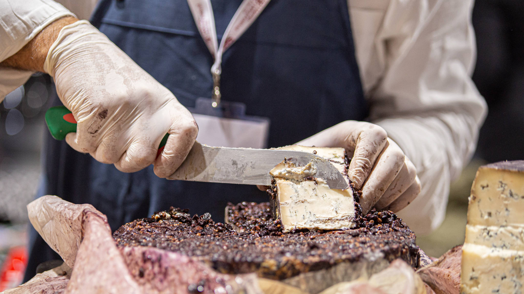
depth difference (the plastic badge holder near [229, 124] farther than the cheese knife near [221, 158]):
15.2 cm
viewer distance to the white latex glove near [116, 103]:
35.4 cm
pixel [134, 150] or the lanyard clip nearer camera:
Pixel [134, 150]
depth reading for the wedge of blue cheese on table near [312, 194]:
32.5 cm
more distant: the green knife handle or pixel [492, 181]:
The green knife handle
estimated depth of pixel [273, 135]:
54.1 cm
